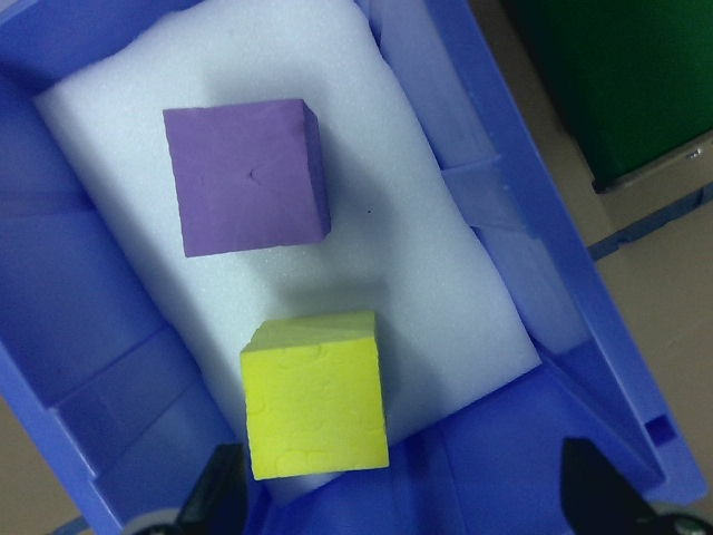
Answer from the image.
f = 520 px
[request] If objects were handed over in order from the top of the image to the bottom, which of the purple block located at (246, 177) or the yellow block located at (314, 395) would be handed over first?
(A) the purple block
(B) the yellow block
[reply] A
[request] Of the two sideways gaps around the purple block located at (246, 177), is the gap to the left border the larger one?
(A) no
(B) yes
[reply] A
